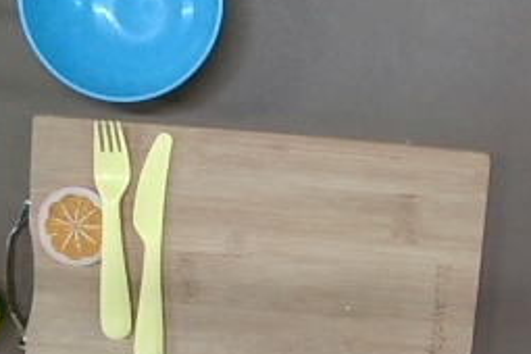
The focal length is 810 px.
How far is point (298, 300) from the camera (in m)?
0.593
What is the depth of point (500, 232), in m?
0.603
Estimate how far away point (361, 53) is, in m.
0.587
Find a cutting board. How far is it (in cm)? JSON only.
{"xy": [253, 292], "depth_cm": 59.2}
